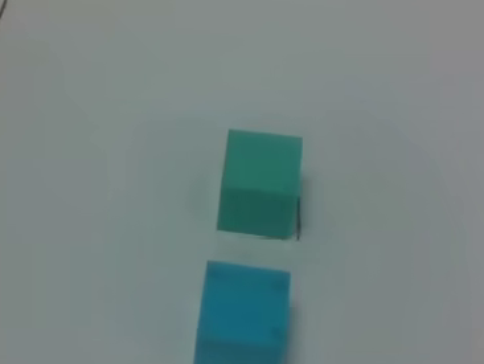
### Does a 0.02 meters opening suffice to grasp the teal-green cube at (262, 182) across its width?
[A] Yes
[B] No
B

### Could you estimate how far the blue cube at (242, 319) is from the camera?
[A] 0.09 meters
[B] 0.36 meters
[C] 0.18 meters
B

